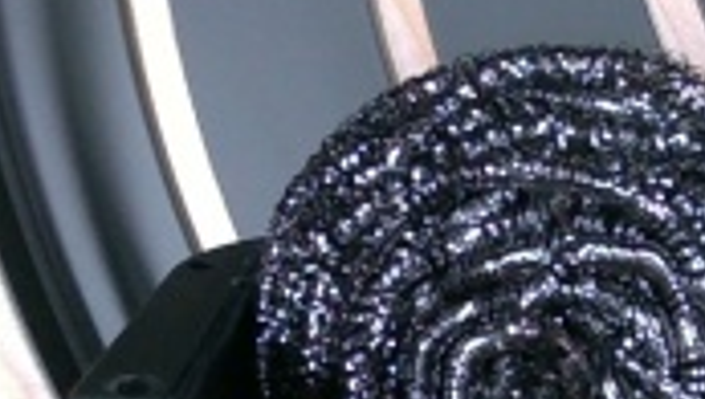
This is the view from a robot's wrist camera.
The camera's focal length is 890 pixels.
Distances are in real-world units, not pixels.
distance from pixel <572, 396> to pixel <152, 258> = 10.0 centimetres
viewer distance to pixel <654, 30> = 13.2 centimetres
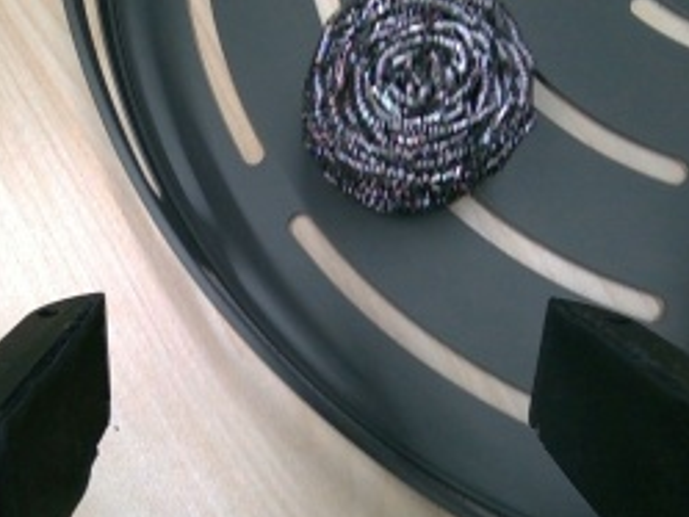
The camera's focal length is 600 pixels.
distance from pixel <114, 192> to pixel <623, 78> = 15.9 centimetres
viewer distance to pixel <258, 48> = 19.4 centimetres
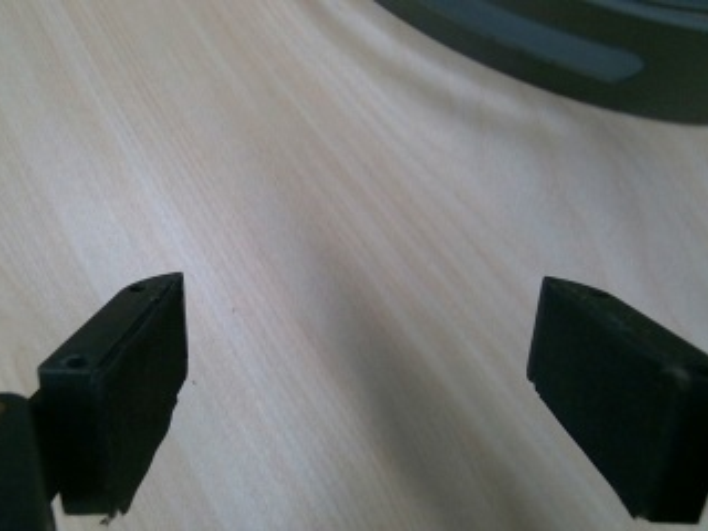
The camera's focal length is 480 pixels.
distance from pixel <695, 220> to pixel <140, 116> = 17.8 centimetres
viewer distance to pixel <140, 116> = 16.5 centimetres
